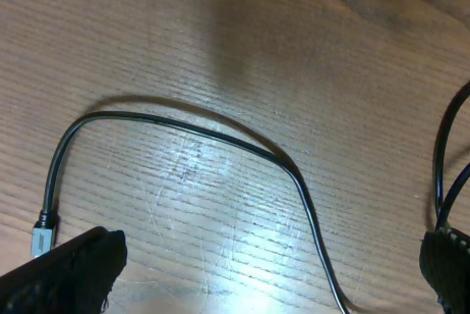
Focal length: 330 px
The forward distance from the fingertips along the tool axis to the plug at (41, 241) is 7.4 cm.
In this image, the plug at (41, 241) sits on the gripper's left.
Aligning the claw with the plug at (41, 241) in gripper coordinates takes 13.8 cm to the left and 7.2 cm down.
